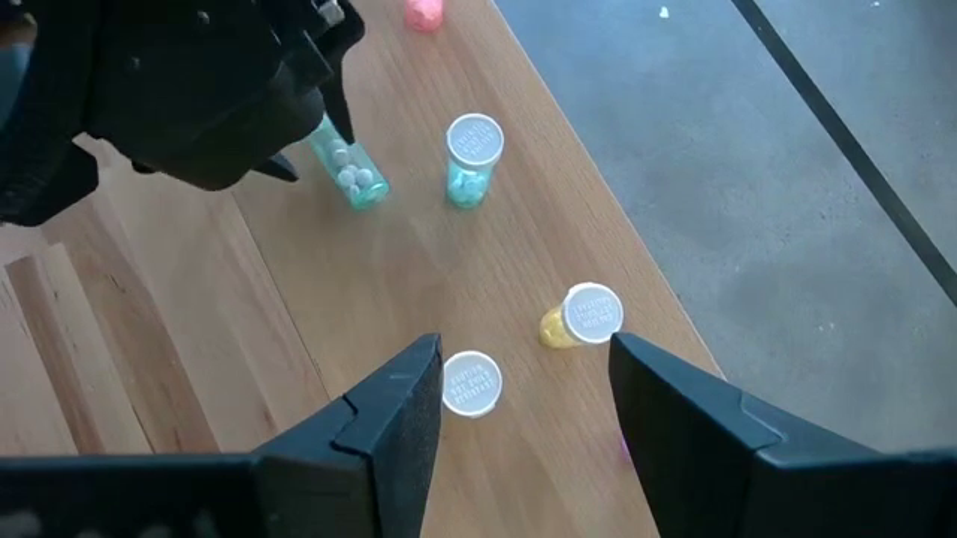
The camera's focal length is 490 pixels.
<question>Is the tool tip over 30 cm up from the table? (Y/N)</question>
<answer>N.</answer>
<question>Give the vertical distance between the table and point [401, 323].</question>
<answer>0.0 cm.</answer>
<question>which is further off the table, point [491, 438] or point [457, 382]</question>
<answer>Point [457, 382].</answer>
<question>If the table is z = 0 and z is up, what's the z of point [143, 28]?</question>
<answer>13.8 cm.</answer>
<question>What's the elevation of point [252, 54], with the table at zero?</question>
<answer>13.4 cm.</answer>
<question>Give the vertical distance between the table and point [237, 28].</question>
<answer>13.9 cm.</answer>
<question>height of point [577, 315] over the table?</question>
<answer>6.7 cm.</answer>
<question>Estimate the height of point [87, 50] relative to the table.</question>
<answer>13.6 cm.</answer>
